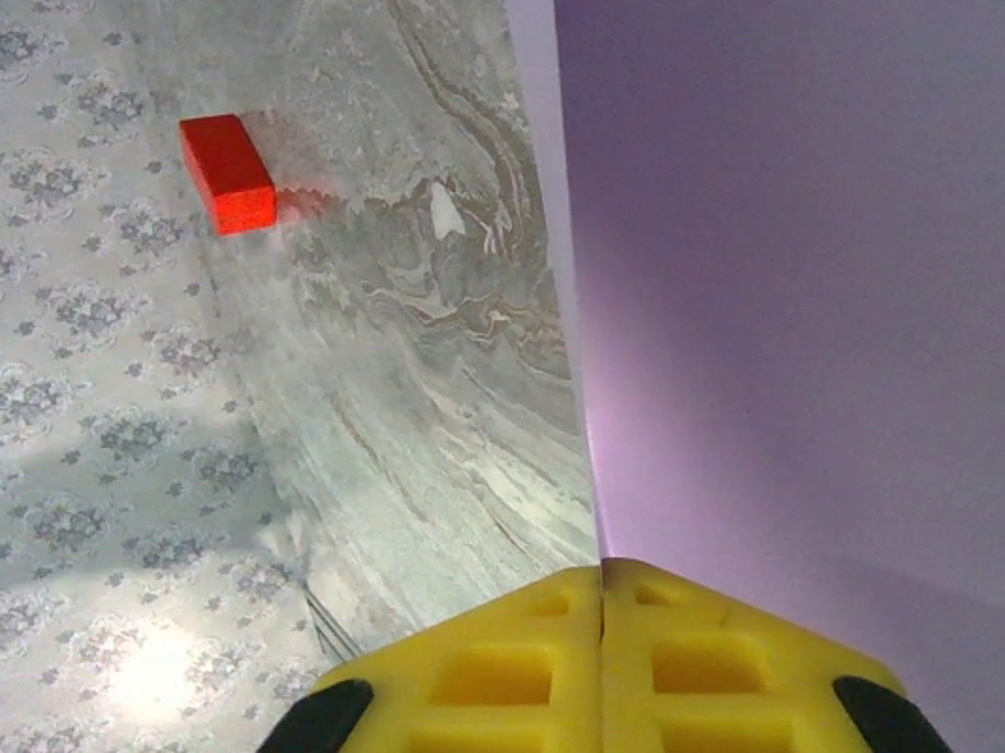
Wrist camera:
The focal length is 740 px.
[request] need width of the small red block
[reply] The small red block: about 35 mm.
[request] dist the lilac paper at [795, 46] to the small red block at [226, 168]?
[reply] It's about 348 mm.
